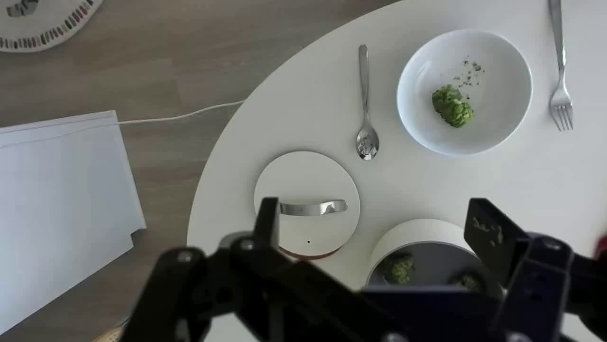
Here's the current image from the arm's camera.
1. Distance between the surface at x=195, y=257 and the silvery metal spoon at x=364, y=90 please
Use centimeters.
51.4 cm
2. Distance from camera to the silvery metal spoon at x=364, y=90: does it exceed 80 cm? Reply YES or NO.
NO
3. What's the difference between how far the surface at x=196, y=161 is and how far the surface at x=565, y=15 is from the camera, in centimeters?
108.7 cm
4. checking depth order, the surface at x=170, y=79 or the round white lid at x=303, y=175 nearer the camera?
the round white lid at x=303, y=175
5. Which of the surface at x=476, y=223 and the surface at x=195, y=257 is at the front, depth-wise?
the surface at x=195, y=257
6. For this image, determine the depth of the surface at x=64, y=52. Use centimeters.
162.6 cm
7. Guess how far the surface at x=165, y=53 is from the lens. Use centimeters.
148.9 cm
8. how far apart the surface at x=165, y=53 and the round white lid at x=303, y=175
Use centimeters.
116.4 cm
